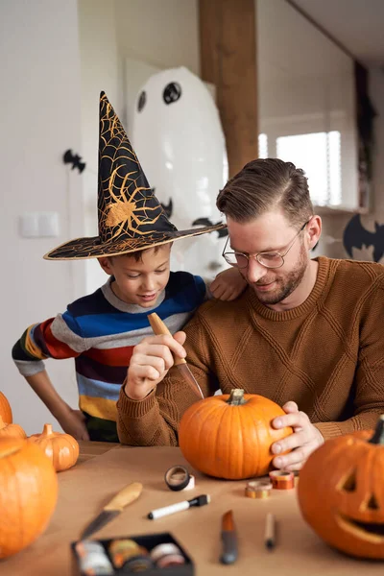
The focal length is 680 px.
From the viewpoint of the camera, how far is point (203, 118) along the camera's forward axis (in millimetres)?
3031

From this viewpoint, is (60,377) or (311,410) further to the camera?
(60,377)

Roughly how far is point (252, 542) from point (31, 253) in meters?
2.50

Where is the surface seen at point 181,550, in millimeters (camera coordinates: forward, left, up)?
(690, 10, -266)

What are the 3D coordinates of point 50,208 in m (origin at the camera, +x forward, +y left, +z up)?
(3.08, 0.64, 0.36)

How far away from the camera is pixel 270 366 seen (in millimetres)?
1539

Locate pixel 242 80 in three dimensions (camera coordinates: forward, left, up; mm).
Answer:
(3631, -269, 1108)

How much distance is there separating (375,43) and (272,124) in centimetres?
184

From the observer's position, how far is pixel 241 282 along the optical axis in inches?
64.6

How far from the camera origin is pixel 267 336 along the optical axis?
155 cm

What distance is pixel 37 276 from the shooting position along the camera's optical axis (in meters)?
3.12

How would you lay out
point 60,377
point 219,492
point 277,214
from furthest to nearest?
point 60,377, point 277,214, point 219,492

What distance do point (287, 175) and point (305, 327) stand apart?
0.34 meters

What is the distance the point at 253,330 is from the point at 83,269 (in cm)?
154

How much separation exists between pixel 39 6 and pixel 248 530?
284 centimetres

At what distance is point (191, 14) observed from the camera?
3729 mm

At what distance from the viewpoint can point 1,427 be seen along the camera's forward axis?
120 centimetres

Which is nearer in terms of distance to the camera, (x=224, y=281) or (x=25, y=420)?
(x=224, y=281)

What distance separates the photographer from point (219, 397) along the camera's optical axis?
1194mm

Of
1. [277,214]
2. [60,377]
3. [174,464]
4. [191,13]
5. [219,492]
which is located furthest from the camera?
[191,13]

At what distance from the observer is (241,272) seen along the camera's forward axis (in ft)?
4.94

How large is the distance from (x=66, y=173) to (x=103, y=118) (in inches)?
59.3

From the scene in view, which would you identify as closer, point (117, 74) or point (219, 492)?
point (219, 492)
